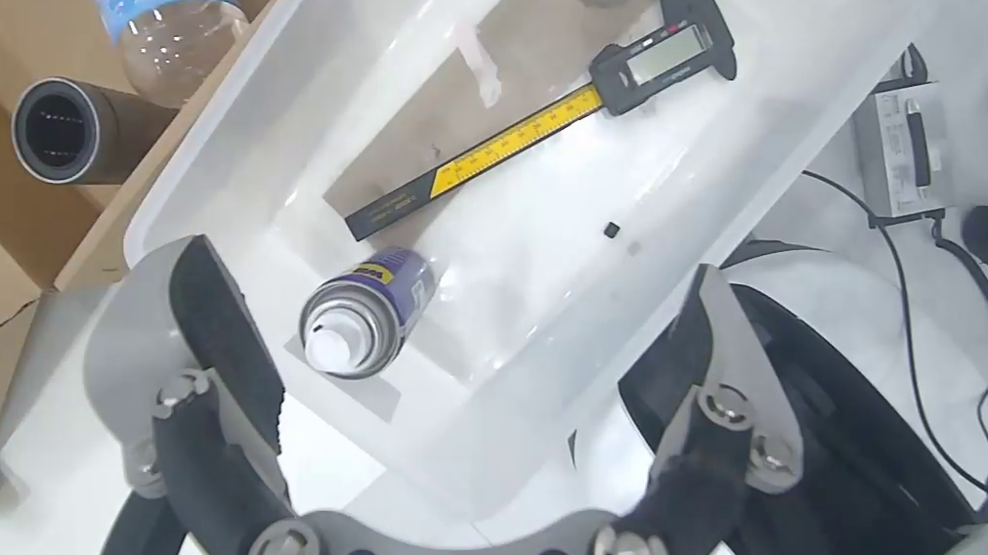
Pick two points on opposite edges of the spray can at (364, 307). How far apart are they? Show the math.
True size ~ 4.1 cm
Edge pixels: (345, 272), (394, 359)
Size in pixels = sqrt((394 - 345)**2 + (359 - 272)**2) = 100 px
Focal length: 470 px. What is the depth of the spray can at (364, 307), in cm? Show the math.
Distance from the camera = focal length * true size / size in pixels = 470 * 4.1 / 100 = 19.3 cm
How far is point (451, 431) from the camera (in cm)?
27.9
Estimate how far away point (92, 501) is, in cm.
32.0
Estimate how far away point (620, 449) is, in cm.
28.4
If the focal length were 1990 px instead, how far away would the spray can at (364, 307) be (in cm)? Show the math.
Distance from the camera = focal length * true size / size in pixels = 1990 * 4.1 / 100 = 81.6 cm
